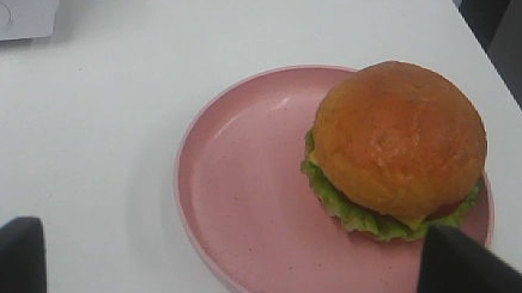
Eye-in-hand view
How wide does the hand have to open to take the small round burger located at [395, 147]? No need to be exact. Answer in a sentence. A grasp on the small round burger located at [395, 147] requires a jaw opening of about 0.10 m.
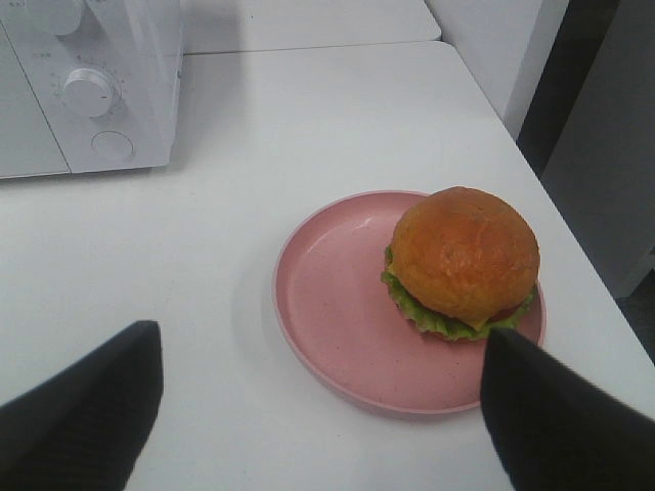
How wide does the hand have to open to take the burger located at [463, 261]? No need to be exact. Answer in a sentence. A grasp on the burger located at [463, 261] requires a jaw opening of about 0.10 m.
